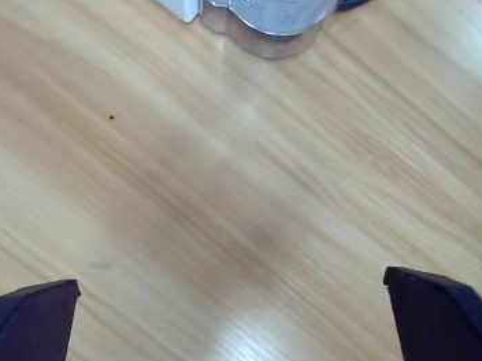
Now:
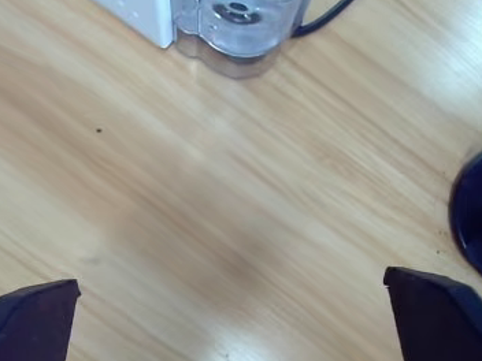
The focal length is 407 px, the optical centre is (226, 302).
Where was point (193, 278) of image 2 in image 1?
[212, 287]
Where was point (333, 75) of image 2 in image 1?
[380, 58]
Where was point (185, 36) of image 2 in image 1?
[212, 8]
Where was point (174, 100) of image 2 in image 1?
[196, 83]
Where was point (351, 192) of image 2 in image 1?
[393, 194]
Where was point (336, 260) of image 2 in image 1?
[371, 271]
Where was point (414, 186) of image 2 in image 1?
[465, 190]
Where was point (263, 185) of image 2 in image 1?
[294, 184]
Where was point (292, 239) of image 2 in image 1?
[323, 247]
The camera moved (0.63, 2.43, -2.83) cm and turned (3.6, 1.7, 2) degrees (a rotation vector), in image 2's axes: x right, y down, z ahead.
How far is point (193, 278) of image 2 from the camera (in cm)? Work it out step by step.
In image 1: (212, 287)
Lens distortion: small
Without the rotation = (212, 287) rotated by (-3.6, -1.7, -2) degrees = (200, 313)
Parallax in y = 313 - 278 = 35 px
Pixels from centre = 313 - 302 = 11 px
Depth = (focal length × move down - pixels from centre × move ahead) / parallax = (407 × 2.43 - 11 × (-2.83)) / 35 = (989.01 - (-31.13)) / 35 = 1020.14 / 35 = 29.1 cm
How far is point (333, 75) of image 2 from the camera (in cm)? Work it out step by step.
In image 1: (380, 58)
Lens distortion: small
Without the rotation = (380, 58) rotated by (-3.6, -1.7, -2) degrees = (354, 89)
Parallax in x = 354 - 333 = 21 px
Pixels from centre = 354 - 226 = 128 px
Depth = (focal length × move right - pixels from centre × move ahead) / parallax = (407 × 0.63 - 128 × (-2.83)) / 21 = (256.41 - (-362.24)) / 21 = 618.65 / 21 = 29.5 cm
